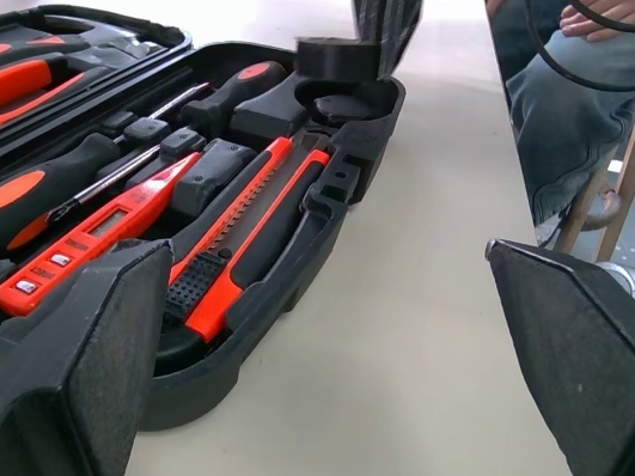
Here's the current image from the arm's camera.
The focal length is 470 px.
In camera coordinates, the slim orange screwdriver at <91, 236> has a depth of 16.1 centimetres.
In this image, the depth of the spot at <120, 179> is roughly 19.5 centimetres.
The depth of the utility knife at <246, 231> minus the depth of the spot at <30, 292> comes out to 3.4 centimetres.
From where the picture was taken, the spot at <146, 341> is about 8.4 centimetres away.
Measured from the camera, the spot at <153, 341> is 9.0 centimetres away.
